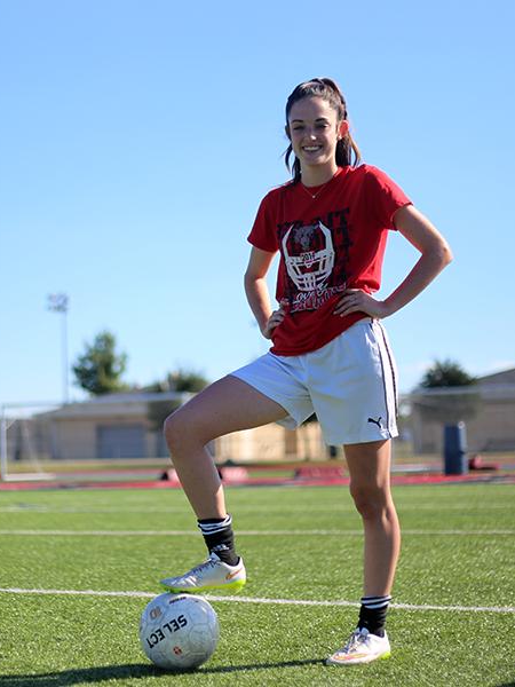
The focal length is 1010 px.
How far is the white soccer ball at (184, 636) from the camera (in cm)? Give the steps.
Edges: (139, 631), (220, 631)
Actual span ≈ 29.7 cm
Apparent span = 220 - 139 = 81 px
Distance from the camera = focal length × actual span / apparent span = 1010 × 29.7 / 81 = 370.3 cm
